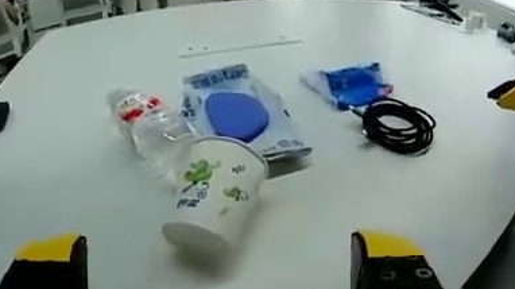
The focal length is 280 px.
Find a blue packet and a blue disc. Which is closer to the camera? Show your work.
Blue packet: pixel (352, 83), depth ≈ 41.7 cm
Blue disc: pixel (244, 112), depth ≈ 36.0 cm
Comparison: 36.0 < 41.7
Closer: blue disc
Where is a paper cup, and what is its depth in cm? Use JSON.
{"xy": [215, 191], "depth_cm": 19.3}
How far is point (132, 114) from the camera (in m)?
0.29
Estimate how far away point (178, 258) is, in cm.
20.3
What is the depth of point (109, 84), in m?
0.49
